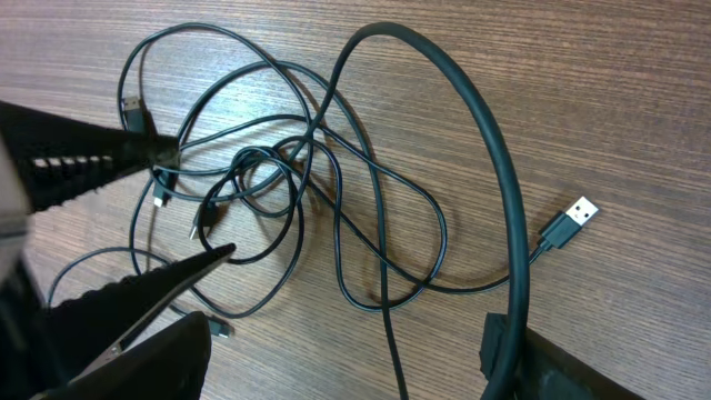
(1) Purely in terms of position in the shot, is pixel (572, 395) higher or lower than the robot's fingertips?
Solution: Lower.
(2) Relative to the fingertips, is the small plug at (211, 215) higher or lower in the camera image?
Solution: Higher.
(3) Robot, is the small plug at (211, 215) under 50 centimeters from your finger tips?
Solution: Yes.
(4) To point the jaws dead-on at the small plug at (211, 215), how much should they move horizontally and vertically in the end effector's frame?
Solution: 10.7 centimeters to the left, 5.3 centimeters down.
